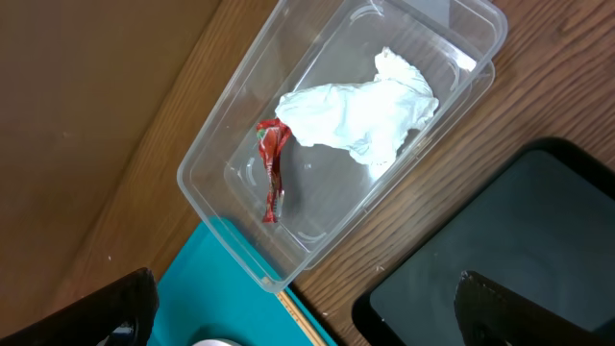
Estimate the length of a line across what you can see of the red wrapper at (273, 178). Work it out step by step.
True size ~ 13.1 cm
Endpoints: (273, 119), (273, 222)
Size in pixels = 222 - 119 = 103 px
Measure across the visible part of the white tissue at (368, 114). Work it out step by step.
True size ~ 15.7 cm
Endpoints: (302, 145), (429, 86)
Size in pixels = sqrt((429 - 302)**2 + (145 - 86)**2) = 140 px
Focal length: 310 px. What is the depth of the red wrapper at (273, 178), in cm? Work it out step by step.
Depth = focal length * true size / size in pixels = 310 * 13.1 / 103 = 39.4 cm
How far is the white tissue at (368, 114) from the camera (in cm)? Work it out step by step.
Depth = focal length * true size / size in pixels = 310 * 15.7 / 140 = 34.8 cm
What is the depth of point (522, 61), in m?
0.300
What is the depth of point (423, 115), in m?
0.304
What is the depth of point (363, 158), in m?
0.355
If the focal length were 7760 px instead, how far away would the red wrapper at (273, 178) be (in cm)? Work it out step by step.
Depth = focal length * true size / size in pixels = 7760 * 13.1 / 103 = 987.0 cm
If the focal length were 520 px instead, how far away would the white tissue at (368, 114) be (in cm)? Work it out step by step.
Depth = focal length * true size / size in pixels = 520 * 15.7 / 140 = 58.3 cm
